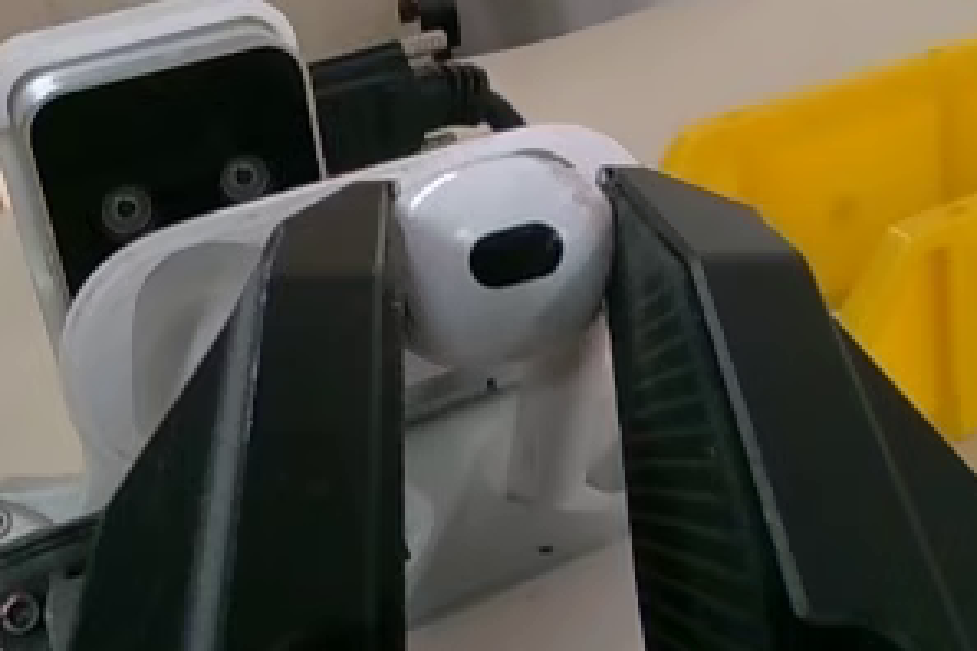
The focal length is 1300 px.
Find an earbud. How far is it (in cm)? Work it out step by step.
Pixel: (501, 231)
Edge pixels: (499, 160), (516, 360)
Size in pixels = √((516 - 499)² + (360 - 160)²) = 201 px
Real size ≈ 1.5 cm
Depth = focal length · real size / size in pixels = 1300 · 1.5 / 201 = 9.7 cm
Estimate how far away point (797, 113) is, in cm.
47.4
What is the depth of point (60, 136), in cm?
18.8
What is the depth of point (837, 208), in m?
0.489
